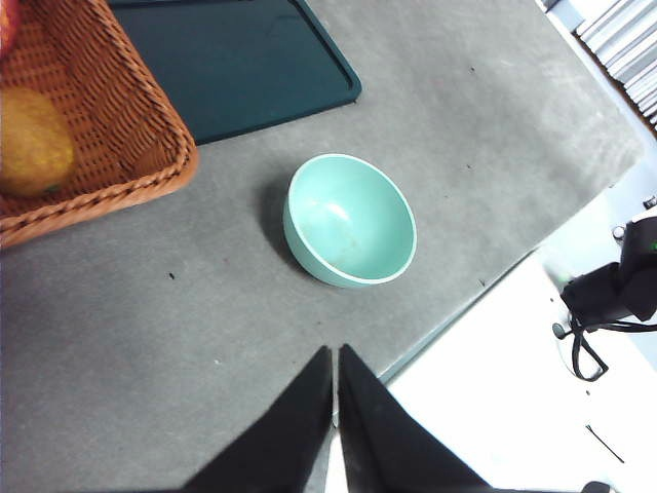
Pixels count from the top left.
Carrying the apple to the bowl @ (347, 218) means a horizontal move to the right in the frame.
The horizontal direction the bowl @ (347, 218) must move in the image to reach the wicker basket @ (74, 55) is left.
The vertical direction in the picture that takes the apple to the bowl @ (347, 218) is down.
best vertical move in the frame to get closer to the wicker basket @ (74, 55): up
